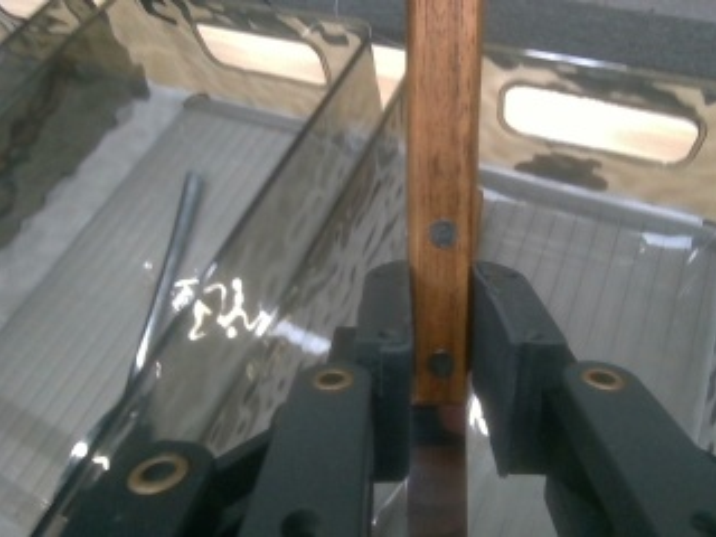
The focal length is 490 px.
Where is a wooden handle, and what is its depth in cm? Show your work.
Pixel: (446, 36)
Opposite edges: (408, 202), (477, 202)
Size in pixels = 477 - 408 = 69 px
True size ≈ 1.2 cm
Depth = focal length × true size / size in pixels = 490 × 1.2 / 69 = 8.5 cm
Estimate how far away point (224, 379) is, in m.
0.19
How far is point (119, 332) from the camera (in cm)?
24.7
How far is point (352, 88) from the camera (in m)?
0.21
